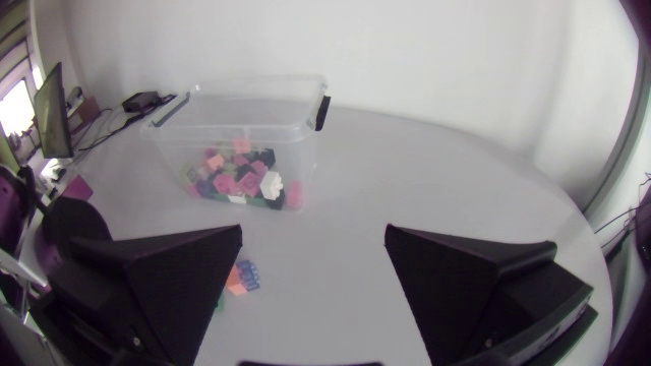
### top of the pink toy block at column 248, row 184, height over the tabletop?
8.5 centimeters

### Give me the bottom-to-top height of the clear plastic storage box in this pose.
17.9 centimeters

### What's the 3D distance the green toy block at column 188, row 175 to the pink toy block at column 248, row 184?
11.9 centimeters

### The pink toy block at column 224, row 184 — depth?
35.9 centimeters

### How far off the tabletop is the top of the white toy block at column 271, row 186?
8.9 centimeters

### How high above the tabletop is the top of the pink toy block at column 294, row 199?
7.1 centimeters

